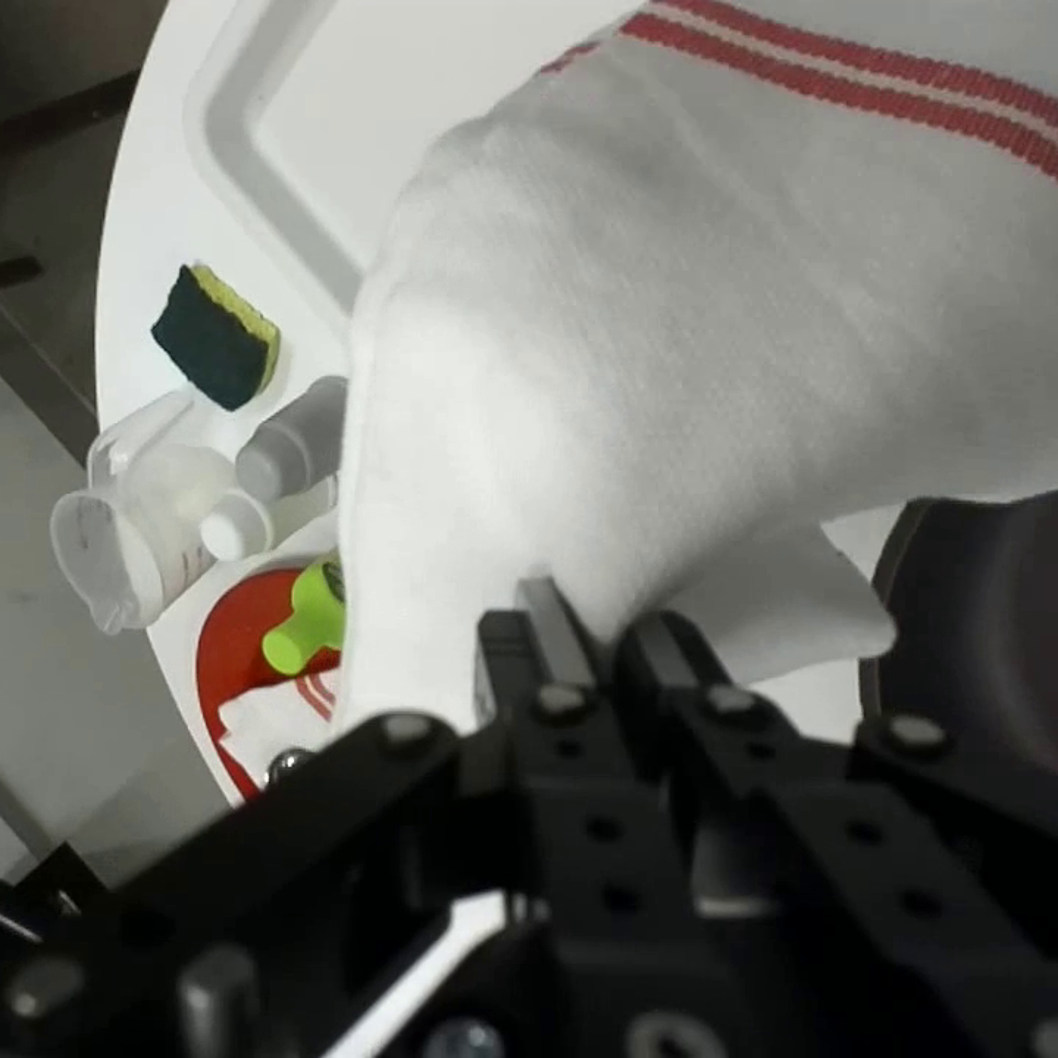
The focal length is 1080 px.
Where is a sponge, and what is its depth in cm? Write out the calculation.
Location: (216, 335)
Endpoints: (168, 298), (267, 383)
Apparent size = √((267 − 168)² + (383 − 298)²) = 130 px
Actual size ≈ 7.0 cm
Distance from the camera = focal length × actual size ÷ apparent size = 1080 × 7.0 ÷ 130 = 58.2 cm
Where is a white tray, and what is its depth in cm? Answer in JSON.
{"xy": [340, 78], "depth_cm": 45.9}
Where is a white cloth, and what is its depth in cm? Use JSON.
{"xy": [804, 276], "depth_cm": 16.3}
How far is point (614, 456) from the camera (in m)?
0.159
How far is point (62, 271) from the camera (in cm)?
181.0
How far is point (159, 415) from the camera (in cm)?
55.4
